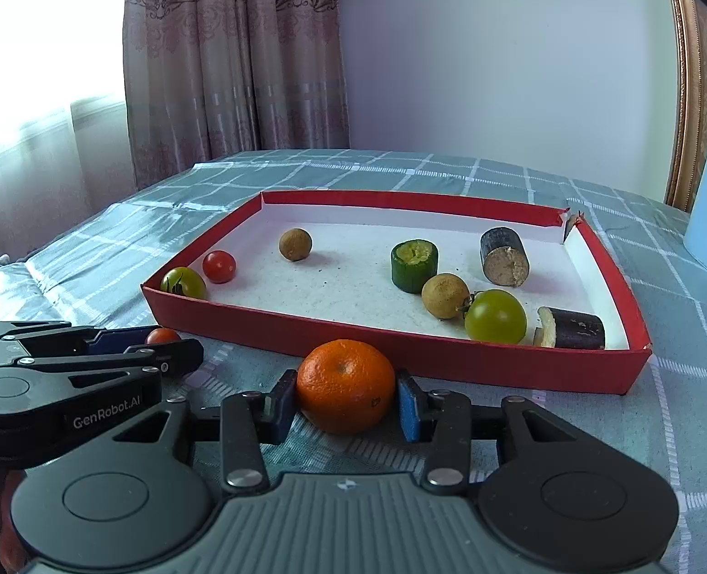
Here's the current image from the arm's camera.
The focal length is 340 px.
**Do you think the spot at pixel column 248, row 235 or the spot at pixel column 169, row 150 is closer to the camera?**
The spot at pixel column 248, row 235 is in front.

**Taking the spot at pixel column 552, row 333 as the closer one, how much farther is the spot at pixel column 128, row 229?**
Close to 24.5 centimetres.

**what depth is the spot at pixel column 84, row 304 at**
It's roughly 24.6 centimetres from the lens.

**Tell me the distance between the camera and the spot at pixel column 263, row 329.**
Around 18.2 centimetres.

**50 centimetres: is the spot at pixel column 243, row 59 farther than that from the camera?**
yes

